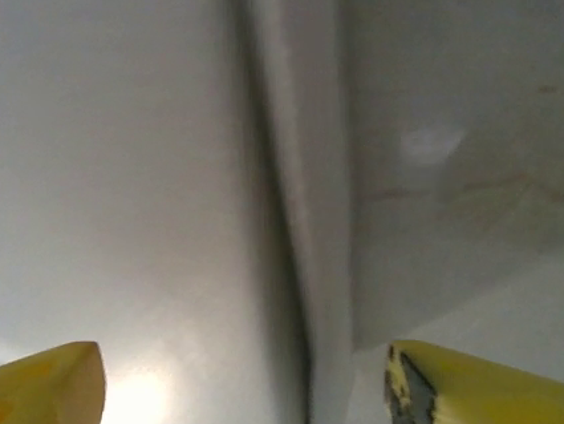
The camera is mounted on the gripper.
What's the distance to the box @ 300,185 from the camera position?
10.9 cm.
Is distance camera to pixel 264,246 smaller than 9.4 cm? Answer yes or no.
No.
Which is farther from the spot the photo was taken from, pixel 319,423 or pixel 289,105?
Pixel 319,423.
the camera and pixel 129,278 more than 40 cm apart? Answer yes or no.
No.
Quick one: depth of pixel 556,299?
10.6 cm.
What's the camera depth reading for pixel 57,21?
10.8 cm.
Can you tell how far pixel 228,289 is from the camera?
14.5 cm.
